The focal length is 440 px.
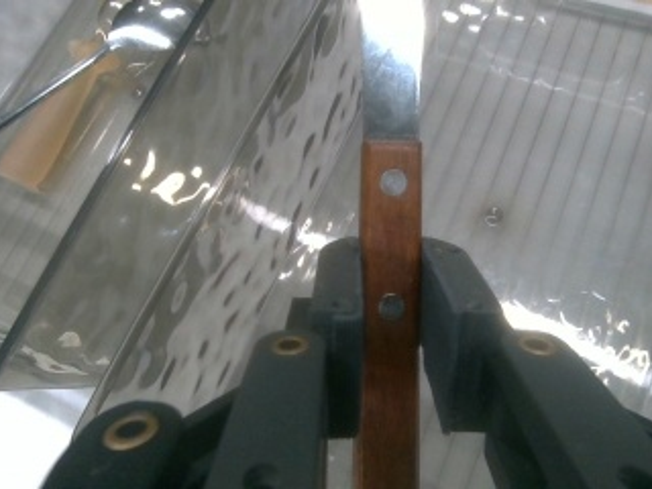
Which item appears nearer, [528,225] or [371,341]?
[371,341]

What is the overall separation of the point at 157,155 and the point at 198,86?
0.03 metres

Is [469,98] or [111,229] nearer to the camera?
[111,229]

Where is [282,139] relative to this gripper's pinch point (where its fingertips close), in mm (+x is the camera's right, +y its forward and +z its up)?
(-29, 35, 43)

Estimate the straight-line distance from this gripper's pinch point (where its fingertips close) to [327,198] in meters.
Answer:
0.09

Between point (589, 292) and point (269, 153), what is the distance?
5.32 inches

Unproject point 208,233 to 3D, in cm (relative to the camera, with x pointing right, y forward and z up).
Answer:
(-3.3, 12.7, 0.3)

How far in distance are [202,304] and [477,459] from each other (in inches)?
4.46

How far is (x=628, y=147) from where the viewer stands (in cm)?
18.5

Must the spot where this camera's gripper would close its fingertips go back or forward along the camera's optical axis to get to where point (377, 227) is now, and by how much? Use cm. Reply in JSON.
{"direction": "back", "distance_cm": 2.7}

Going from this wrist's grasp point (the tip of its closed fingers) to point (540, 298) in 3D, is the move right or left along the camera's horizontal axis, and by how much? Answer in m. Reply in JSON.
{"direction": "right", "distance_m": 0.071}

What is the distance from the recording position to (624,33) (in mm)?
202

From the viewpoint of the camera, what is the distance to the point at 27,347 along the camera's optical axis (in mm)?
125

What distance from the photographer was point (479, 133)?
19.7cm

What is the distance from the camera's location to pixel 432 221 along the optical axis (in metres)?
0.19

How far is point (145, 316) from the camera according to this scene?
115mm

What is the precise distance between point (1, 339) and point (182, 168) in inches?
4.92

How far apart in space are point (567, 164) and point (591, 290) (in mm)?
56

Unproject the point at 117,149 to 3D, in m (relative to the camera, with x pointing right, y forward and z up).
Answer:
(-0.061, 0.132, 0.028)

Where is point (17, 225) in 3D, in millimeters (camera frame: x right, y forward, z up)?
(-149, 221, 9)

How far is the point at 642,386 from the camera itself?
0.515ft

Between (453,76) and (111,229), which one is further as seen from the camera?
(453,76)

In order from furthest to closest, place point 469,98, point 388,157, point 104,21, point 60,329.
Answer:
point 104,21 → point 469,98 → point 60,329 → point 388,157

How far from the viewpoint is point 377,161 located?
8.3 cm

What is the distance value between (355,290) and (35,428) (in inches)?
7.33

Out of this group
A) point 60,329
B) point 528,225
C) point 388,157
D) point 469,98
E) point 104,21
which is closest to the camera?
point 388,157

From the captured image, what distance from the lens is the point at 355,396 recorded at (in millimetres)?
71
